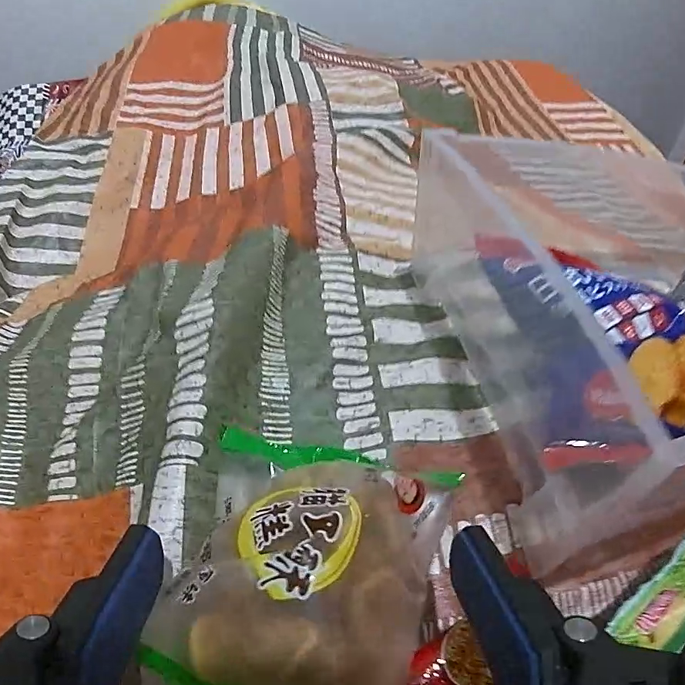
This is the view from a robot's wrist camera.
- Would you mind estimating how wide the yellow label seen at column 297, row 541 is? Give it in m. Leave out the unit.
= 0.027
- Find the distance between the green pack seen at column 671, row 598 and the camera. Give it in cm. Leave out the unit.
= 9.6
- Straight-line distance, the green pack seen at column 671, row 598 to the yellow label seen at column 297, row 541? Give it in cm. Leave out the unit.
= 10.7
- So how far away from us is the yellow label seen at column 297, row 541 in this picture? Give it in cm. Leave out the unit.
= 10.3
